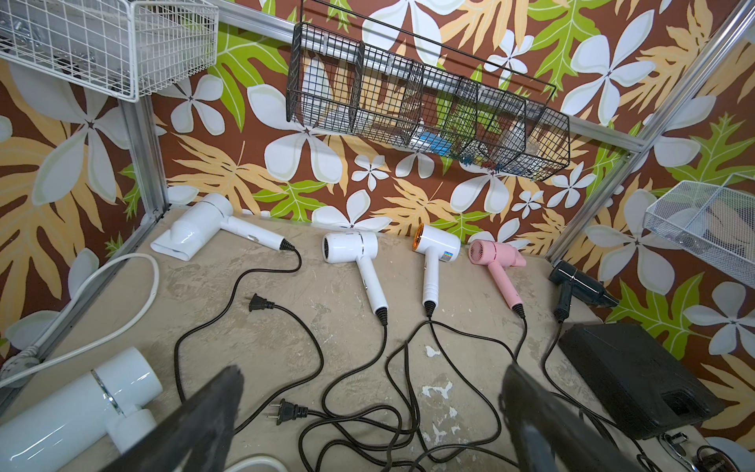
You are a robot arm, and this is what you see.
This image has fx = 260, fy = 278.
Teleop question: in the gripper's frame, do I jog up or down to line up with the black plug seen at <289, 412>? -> down
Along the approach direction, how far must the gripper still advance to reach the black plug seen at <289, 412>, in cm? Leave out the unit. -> 15.4
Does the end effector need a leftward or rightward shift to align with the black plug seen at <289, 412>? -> left
